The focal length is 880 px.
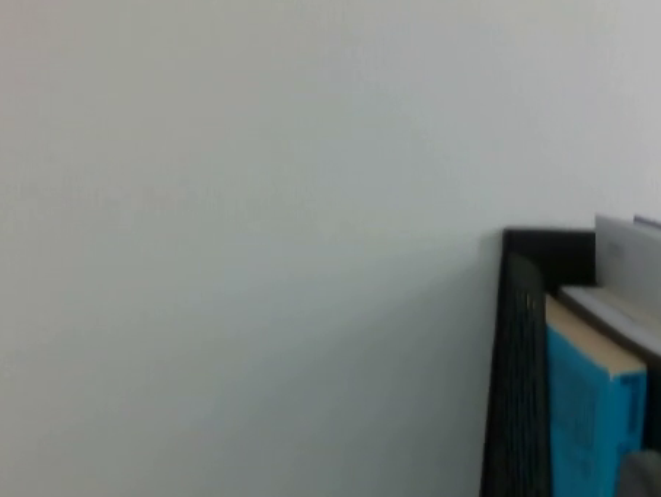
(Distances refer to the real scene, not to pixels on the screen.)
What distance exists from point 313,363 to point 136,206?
0.16 m

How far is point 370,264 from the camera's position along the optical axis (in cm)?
59.3

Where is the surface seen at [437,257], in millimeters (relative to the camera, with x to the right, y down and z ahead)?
(72, 6, 592)

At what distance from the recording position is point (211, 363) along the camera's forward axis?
605mm

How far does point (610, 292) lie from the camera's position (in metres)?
0.55

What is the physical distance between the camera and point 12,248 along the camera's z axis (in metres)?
0.58

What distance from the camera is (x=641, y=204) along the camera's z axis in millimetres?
586

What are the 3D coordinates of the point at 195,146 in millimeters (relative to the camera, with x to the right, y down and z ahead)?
(-87, -66, 576)

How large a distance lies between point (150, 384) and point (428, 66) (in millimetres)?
281

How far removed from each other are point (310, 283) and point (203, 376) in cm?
9.9

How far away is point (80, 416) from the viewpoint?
1.991 ft

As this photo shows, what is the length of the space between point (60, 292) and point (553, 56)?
13.92 inches

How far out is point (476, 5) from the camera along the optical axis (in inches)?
21.91

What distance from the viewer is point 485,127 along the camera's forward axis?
0.57 meters

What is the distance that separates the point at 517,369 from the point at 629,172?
0.15 m

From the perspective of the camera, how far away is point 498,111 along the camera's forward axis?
57.0 centimetres

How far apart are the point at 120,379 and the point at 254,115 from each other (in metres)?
0.20

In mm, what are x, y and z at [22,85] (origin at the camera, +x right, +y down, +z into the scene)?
(-192, -102, 565)
